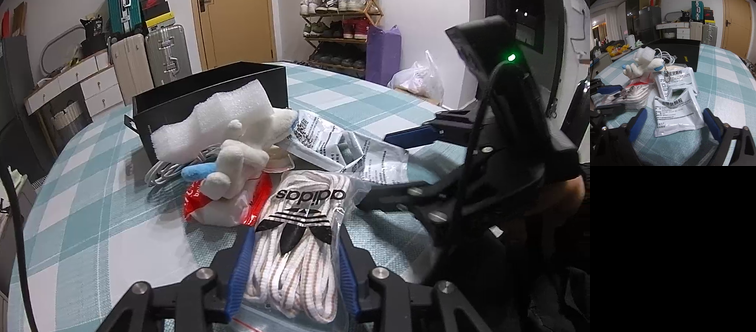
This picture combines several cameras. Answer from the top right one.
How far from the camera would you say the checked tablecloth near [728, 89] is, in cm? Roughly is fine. Roughly 15 cm.
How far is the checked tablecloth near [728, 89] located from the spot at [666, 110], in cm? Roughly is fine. 15 cm
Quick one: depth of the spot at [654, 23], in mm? 1808 mm, roughly.
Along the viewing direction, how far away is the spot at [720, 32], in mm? Approximately 1581 mm.
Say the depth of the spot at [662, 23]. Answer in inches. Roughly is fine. Close to 67 in.
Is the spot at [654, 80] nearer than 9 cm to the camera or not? No
